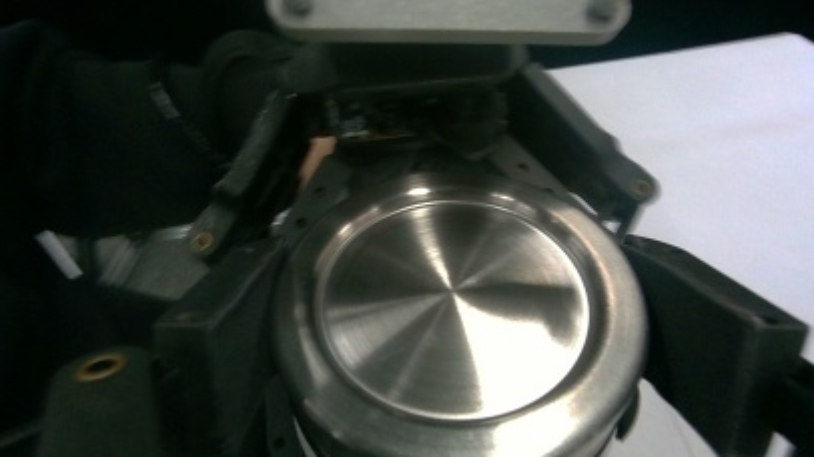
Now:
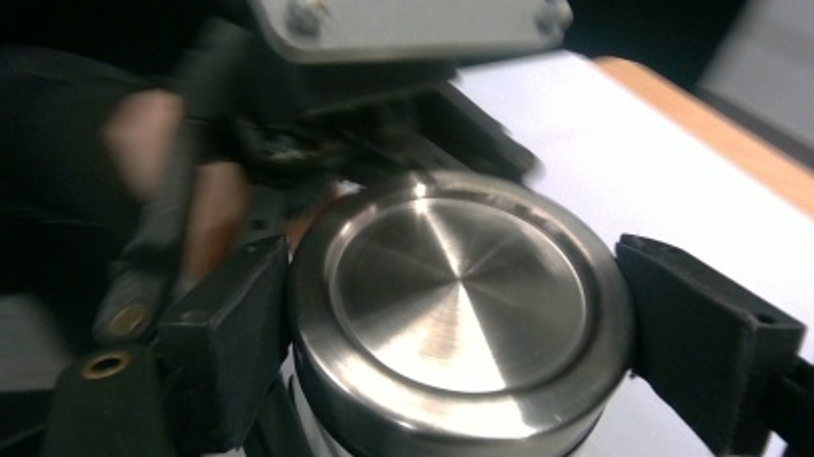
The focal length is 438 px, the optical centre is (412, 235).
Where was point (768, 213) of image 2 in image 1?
out of view
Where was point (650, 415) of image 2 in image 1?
hidden
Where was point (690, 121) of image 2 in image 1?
out of view
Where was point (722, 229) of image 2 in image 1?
out of view
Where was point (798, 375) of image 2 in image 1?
on the gripper
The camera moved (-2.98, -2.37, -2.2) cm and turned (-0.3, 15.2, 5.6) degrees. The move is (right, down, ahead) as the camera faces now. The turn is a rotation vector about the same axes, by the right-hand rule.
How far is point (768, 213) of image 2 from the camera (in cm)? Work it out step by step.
In image 1: out of view, so can't triangulate
Depth ≈ 37.8 cm
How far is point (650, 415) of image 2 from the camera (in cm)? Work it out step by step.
In image 1: hidden, so can't triangulate
Depth ≈ 26.1 cm
